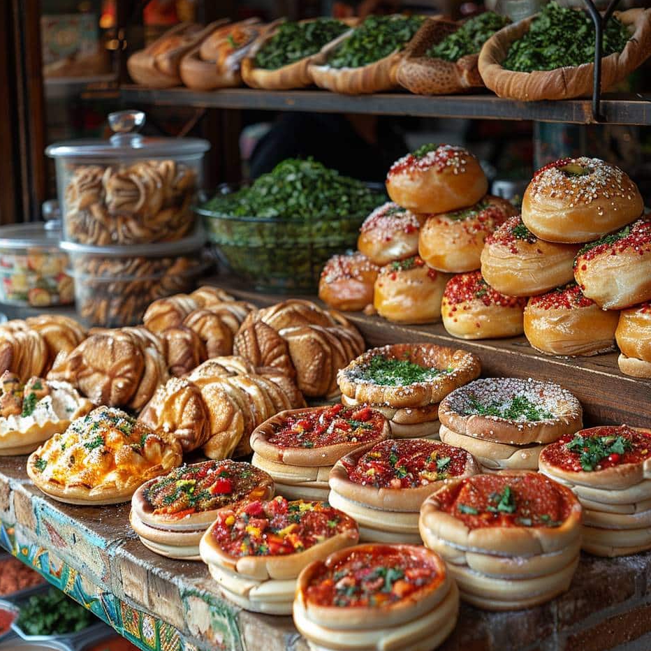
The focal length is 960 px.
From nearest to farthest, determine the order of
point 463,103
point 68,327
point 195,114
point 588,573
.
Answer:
point 588,573
point 463,103
point 68,327
point 195,114

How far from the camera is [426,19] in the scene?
3.56 m

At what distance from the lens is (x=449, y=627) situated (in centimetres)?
187

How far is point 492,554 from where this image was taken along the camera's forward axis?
1932 millimetres

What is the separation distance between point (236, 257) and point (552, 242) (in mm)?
1457

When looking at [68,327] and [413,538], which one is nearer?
[413,538]

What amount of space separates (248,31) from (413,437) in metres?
2.21

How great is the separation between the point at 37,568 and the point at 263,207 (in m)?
1.60

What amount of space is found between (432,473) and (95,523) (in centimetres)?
91

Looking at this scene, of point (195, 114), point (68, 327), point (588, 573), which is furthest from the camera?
point (195, 114)

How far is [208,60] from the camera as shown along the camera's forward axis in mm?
4159

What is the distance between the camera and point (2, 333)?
11.4 feet

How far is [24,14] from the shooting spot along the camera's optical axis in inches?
181

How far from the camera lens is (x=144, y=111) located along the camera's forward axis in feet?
15.9

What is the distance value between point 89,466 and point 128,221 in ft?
4.82

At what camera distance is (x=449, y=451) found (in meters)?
2.36

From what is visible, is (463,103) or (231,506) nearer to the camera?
(231,506)

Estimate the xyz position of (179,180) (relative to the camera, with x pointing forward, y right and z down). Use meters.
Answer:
(3.94, -0.60, -0.59)

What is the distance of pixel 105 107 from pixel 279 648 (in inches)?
144

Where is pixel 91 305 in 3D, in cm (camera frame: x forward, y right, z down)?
(398, -97, -8)

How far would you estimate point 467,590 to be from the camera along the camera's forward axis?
1.98 m

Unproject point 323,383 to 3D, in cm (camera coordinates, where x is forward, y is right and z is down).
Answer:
(317, -1, 19)

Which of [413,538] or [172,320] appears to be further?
[172,320]
